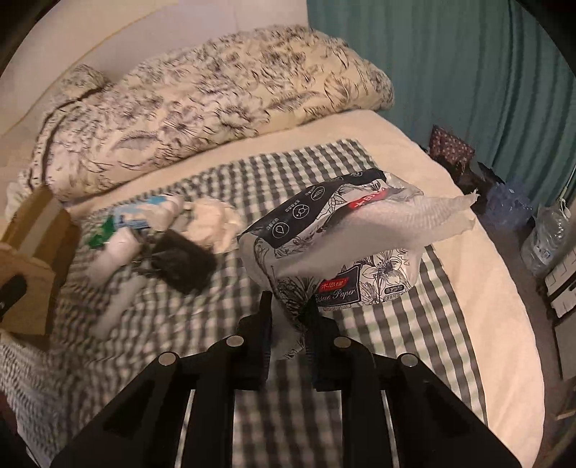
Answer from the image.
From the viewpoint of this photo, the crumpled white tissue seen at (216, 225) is 9.2 inches away.
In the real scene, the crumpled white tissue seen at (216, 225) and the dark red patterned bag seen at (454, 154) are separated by 68.2 inches, point to point.
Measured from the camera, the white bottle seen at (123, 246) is 9.2 inches away.
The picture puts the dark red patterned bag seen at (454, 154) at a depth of 47.0 inches.
